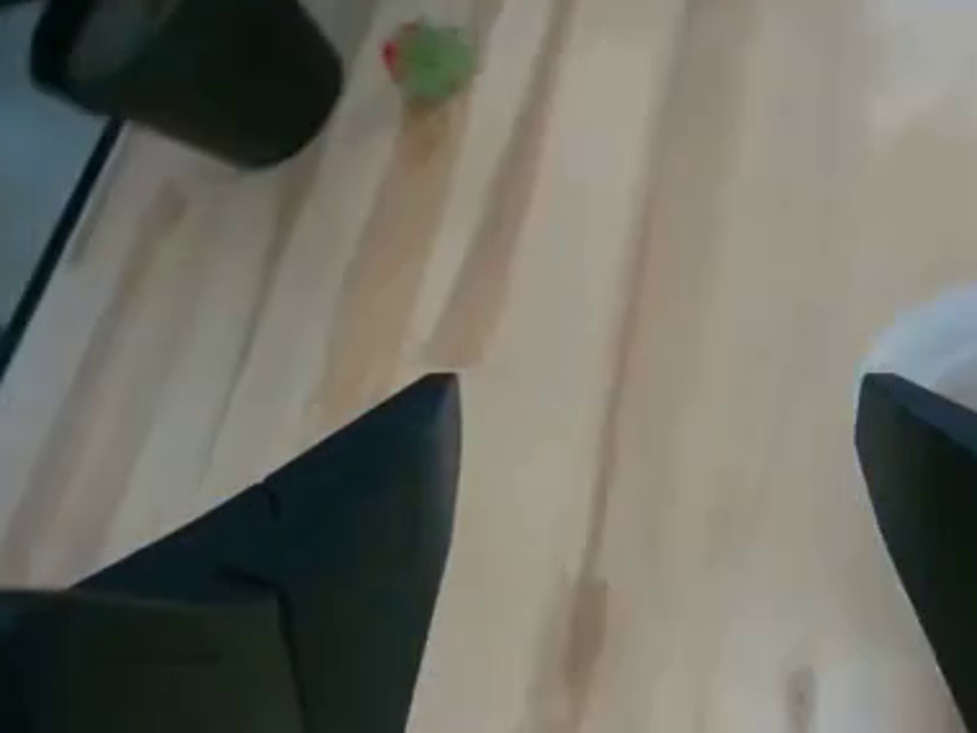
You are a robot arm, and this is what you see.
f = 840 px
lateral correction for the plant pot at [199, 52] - Left.
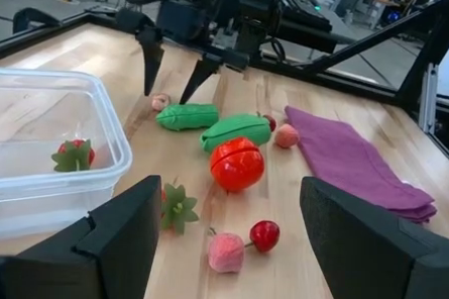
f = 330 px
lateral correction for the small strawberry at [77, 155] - Left.
